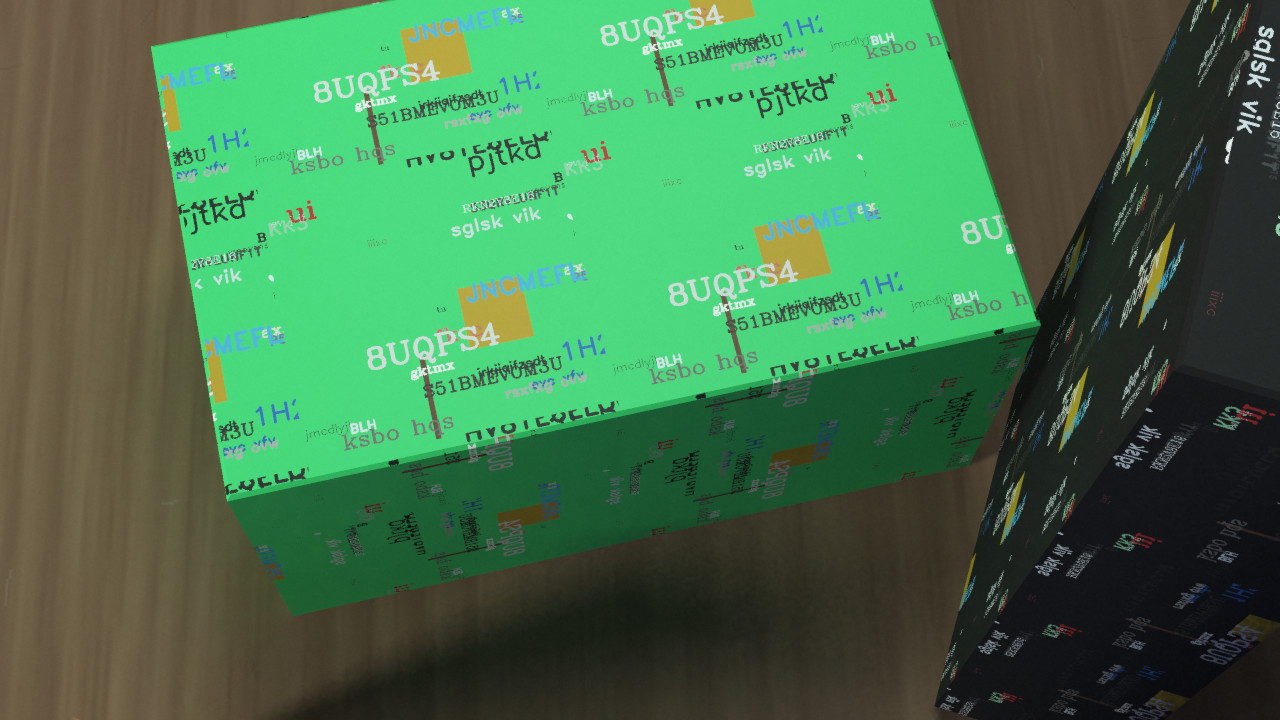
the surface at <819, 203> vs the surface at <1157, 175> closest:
surface at <1157, 175>
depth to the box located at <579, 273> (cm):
37.4
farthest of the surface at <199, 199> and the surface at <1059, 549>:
surface at <199, 199>
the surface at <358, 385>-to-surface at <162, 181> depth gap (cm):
10.6
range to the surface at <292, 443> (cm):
36.1
